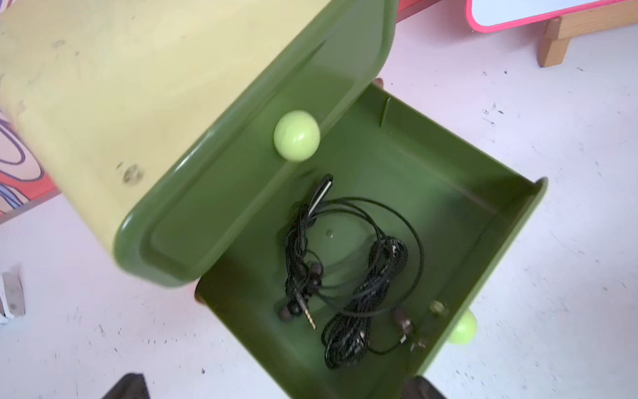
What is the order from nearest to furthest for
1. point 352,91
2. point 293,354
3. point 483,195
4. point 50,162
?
point 50,162 → point 352,91 → point 293,354 → point 483,195

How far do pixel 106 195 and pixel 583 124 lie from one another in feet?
1.418

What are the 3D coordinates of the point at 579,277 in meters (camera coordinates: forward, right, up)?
(0.303, 0.220, -0.063)

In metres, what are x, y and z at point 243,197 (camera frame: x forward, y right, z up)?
(0.173, -0.041, 0.001)

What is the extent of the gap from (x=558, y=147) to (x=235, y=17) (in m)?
0.344

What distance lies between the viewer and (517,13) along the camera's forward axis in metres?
0.359

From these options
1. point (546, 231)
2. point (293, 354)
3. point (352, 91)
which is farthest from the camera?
point (546, 231)

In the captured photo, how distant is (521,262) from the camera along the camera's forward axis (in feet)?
1.028

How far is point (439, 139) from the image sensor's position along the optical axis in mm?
257

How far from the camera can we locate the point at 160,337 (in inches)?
12.65

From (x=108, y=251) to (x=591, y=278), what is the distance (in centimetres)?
36.4

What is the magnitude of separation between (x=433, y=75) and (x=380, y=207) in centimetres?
22.6

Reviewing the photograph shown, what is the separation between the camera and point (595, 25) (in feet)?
1.164

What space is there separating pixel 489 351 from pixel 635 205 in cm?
18.3

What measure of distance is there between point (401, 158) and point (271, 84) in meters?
0.164

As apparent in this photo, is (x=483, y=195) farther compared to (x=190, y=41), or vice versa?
(x=483, y=195)

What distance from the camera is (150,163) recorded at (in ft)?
0.413

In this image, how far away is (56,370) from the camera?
31.8 centimetres

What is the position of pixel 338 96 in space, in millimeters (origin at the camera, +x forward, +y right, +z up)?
(197, 11, 57)

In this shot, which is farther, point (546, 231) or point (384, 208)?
point (546, 231)

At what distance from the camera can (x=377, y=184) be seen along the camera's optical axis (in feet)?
0.908

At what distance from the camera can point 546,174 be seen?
0.347 m
